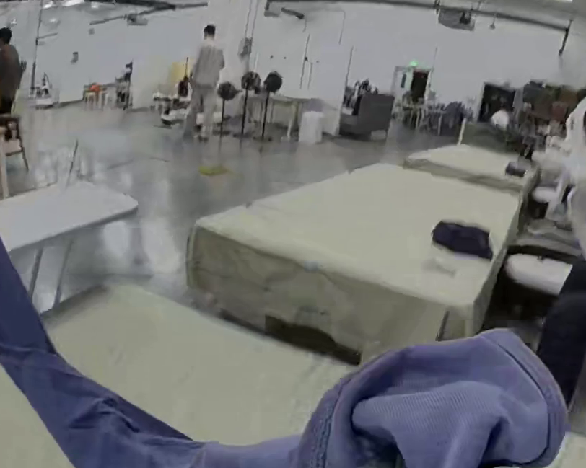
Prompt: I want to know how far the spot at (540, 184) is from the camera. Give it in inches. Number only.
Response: 155.7

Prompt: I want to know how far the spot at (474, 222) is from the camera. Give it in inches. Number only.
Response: 76.3

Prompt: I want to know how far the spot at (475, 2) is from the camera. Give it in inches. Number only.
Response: 267.1

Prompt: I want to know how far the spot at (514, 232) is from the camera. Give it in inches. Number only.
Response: 89.6

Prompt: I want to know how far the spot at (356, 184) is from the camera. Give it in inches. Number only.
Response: 95.9

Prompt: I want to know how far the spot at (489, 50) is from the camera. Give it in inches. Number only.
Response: 257.1

